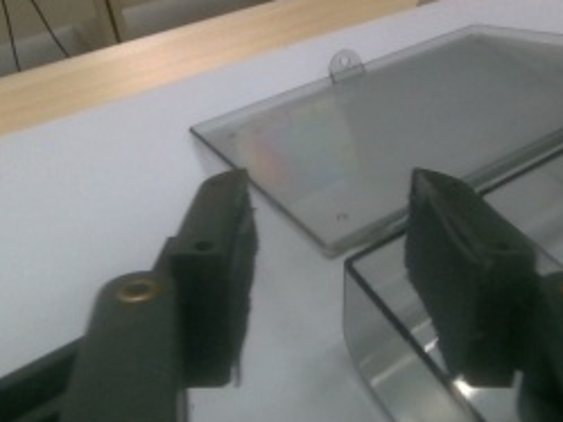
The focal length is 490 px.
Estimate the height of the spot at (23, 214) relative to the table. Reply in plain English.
Its height is 0 mm.
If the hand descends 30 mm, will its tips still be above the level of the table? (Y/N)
Y
